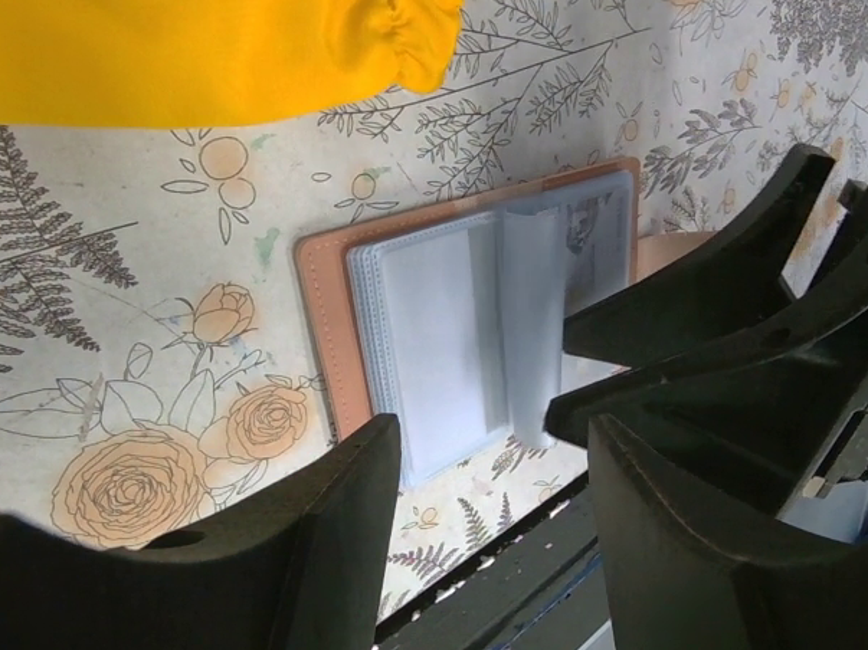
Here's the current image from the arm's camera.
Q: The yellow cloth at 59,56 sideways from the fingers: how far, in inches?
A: 3.2 in left, roughly.
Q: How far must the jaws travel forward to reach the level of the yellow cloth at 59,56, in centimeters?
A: About 3.1 cm.
